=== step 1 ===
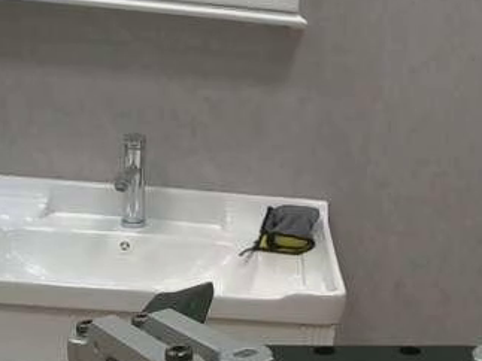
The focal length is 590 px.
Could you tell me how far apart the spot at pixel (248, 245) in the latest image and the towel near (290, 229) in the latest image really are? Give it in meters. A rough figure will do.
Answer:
about 0.1 m
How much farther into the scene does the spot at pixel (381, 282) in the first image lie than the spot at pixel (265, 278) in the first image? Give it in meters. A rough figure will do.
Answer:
about 0.3 m
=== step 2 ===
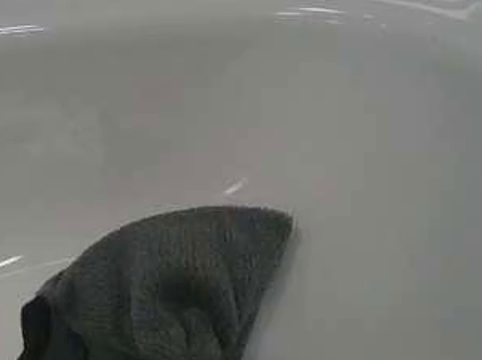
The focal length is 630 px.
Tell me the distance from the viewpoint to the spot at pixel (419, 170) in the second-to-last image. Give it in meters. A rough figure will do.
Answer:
about 1.3 m
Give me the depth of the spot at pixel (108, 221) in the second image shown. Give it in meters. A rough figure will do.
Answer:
about 0.3 m
